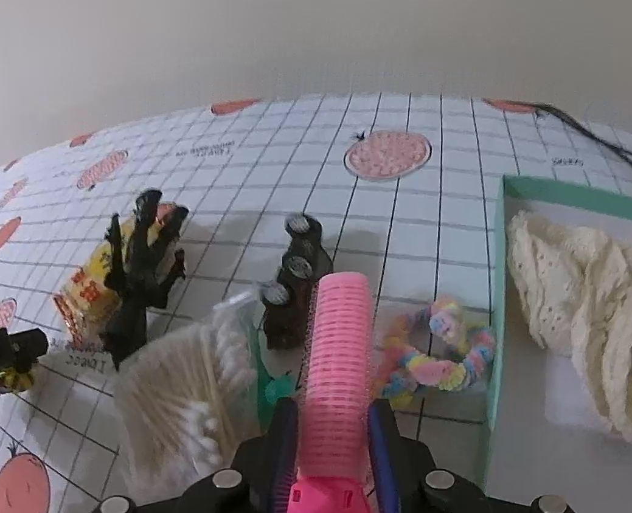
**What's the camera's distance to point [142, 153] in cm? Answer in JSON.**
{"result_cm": 37.4}

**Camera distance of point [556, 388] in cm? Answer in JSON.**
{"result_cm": 13.4}

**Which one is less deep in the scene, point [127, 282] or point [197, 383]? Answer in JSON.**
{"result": "point [197, 383]"}

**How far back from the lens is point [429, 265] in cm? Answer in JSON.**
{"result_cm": 19.8}

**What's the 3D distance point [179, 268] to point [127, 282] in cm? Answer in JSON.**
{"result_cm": 4.3}

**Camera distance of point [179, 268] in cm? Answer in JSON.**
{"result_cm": 22.6}

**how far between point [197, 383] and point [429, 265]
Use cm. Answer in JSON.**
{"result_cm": 13.3}

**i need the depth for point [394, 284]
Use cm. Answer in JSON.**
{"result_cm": 19.4}

